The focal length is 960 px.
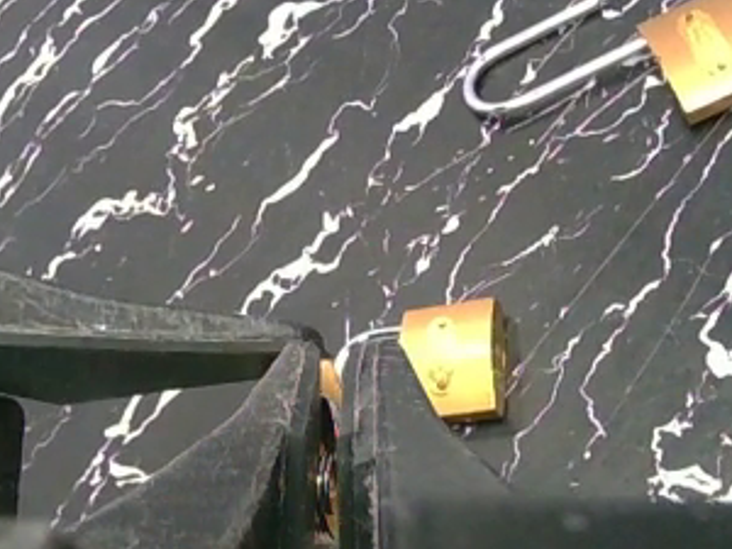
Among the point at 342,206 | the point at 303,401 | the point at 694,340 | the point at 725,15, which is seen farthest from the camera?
the point at 342,206

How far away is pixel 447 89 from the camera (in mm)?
460

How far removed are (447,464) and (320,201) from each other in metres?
0.372

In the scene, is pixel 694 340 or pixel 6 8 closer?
pixel 694 340

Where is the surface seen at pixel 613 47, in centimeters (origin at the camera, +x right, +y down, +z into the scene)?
(11.2, -10.2, 42.7)

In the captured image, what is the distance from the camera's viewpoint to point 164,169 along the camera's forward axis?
52.1 centimetres

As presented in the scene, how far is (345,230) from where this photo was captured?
0.445 metres

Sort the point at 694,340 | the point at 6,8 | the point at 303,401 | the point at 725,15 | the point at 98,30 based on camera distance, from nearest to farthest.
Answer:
the point at 303,401 → the point at 694,340 → the point at 725,15 → the point at 98,30 → the point at 6,8

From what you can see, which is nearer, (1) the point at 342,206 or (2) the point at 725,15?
(2) the point at 725,15

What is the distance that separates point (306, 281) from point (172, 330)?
10.65 inches

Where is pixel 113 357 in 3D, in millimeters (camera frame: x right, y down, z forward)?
(-45, 15, 173)

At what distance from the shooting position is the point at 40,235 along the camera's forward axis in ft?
1.773

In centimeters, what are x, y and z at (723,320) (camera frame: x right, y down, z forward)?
(13.0, 1.7, 34.6)

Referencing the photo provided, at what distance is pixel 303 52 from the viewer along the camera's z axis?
519 mm

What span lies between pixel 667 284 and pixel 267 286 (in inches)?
7.18

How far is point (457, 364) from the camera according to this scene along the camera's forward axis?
0.365 meters

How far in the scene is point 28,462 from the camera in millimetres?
461

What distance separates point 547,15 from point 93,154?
0.880 ft

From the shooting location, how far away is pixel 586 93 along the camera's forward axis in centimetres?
42.2

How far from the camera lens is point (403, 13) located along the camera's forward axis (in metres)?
0.498

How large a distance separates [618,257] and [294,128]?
7.55 inches

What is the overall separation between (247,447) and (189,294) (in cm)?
37.6

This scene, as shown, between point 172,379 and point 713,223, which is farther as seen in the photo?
point 713,223
